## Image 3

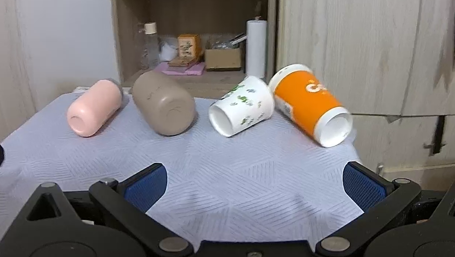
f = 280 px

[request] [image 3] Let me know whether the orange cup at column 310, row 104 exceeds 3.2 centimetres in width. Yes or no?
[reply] Yes.
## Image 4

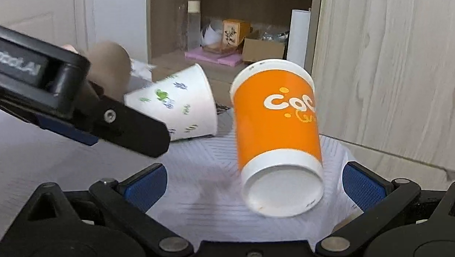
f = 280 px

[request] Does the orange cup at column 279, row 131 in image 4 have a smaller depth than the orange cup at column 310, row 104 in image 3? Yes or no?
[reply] Yes.
